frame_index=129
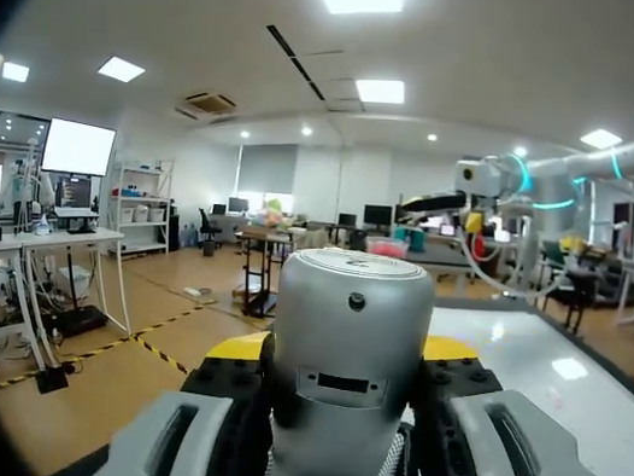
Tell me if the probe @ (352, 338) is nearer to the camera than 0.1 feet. No
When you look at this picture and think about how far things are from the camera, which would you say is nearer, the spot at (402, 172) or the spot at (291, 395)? The spot at (291, 395)
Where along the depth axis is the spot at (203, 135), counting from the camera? 15.5 feet
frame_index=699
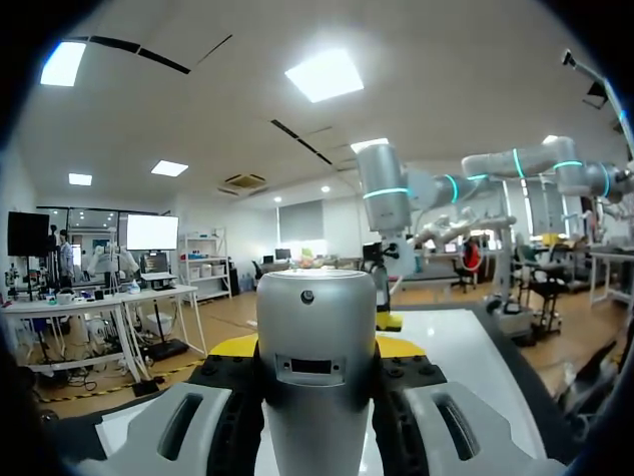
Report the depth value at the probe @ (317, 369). 0.2 feet
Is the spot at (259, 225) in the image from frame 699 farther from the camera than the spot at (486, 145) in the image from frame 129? Yes
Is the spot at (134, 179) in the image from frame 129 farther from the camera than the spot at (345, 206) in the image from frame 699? No
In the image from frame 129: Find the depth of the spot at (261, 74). 8.7 feet
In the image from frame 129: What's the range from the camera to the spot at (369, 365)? 0.2 feet
